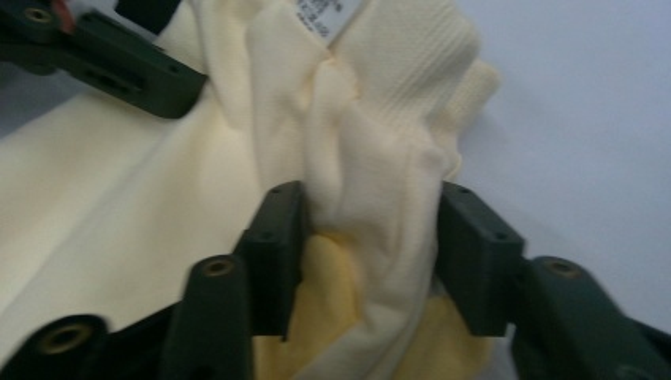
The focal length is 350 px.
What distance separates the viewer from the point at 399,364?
8.2 centimetres

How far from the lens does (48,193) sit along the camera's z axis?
113 millimetres

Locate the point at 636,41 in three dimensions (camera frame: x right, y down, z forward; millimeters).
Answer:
(117, -57, 133)

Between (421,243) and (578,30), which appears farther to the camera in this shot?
(578,30)

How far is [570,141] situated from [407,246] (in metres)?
0.083

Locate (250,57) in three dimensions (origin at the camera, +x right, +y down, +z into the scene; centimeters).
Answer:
(-2.8, -4.3, 11.3)

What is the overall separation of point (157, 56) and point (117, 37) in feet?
0.045

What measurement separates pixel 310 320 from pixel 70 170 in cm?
10.0

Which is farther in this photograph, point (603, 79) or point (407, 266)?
point (603, 79)

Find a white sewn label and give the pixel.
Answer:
(325, 15)

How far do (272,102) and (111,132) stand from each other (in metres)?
0.068

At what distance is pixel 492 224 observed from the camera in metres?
0.073

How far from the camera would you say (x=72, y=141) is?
123mm

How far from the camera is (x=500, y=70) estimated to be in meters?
0.135

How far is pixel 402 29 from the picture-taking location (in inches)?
3.38

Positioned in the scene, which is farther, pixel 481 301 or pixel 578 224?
pixel 578 224

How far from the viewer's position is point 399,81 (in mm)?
84

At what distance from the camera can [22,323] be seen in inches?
3.74

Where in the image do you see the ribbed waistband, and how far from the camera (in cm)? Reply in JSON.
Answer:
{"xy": [412, 65], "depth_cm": 8.3}
